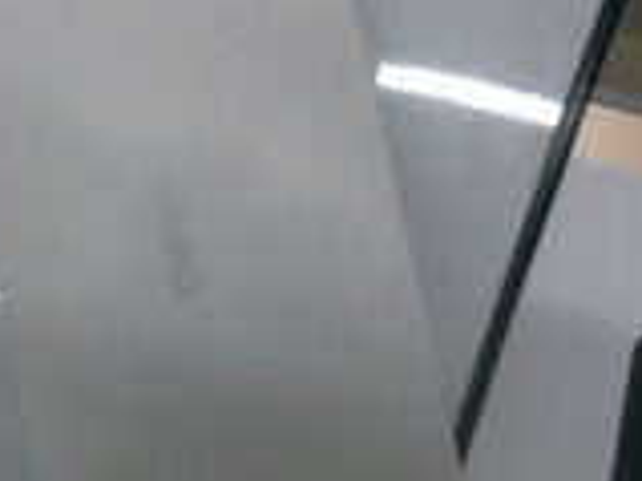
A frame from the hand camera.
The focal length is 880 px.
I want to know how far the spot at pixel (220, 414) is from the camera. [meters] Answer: 0.129 m
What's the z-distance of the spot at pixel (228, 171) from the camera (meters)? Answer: 0.135 m
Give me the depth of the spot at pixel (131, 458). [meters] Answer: 0.126 m
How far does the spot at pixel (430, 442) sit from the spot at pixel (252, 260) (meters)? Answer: 0.038 m
